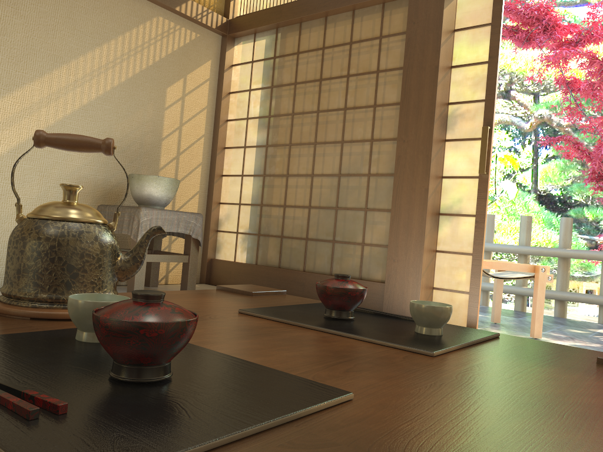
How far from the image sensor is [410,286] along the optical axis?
134 inches

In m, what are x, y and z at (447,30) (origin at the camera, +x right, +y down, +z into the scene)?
(0.97, -1.29, 3.45)

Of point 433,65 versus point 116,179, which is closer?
point 433,65

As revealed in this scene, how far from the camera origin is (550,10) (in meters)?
6.18

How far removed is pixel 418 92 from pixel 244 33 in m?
1.89

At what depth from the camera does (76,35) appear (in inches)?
144

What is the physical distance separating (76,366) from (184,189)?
4040 mm

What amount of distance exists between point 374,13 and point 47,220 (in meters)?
3.50

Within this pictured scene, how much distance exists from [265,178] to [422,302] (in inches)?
138

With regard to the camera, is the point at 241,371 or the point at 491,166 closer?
the point at 241,371

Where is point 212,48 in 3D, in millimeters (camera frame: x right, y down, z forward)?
(-789, -1570, 4618)

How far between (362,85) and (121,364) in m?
3.60

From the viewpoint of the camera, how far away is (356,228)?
12.4 feet

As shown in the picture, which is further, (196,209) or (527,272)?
(196,209)

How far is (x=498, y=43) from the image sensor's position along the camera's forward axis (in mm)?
3339

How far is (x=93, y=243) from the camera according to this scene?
32.6 inches

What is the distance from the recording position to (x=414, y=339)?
843mm

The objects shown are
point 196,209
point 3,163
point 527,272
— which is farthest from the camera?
point 196,209

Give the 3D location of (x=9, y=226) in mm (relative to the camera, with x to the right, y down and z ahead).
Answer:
(-1890, 6, 3376)

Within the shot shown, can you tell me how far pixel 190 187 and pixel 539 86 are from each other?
685 cm

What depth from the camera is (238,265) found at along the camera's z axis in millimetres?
4433

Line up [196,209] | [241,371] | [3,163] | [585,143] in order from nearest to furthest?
1. [241,371]
2. [3,163]
3. [196,209]
4. [585,143]

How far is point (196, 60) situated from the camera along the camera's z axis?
4487 mm
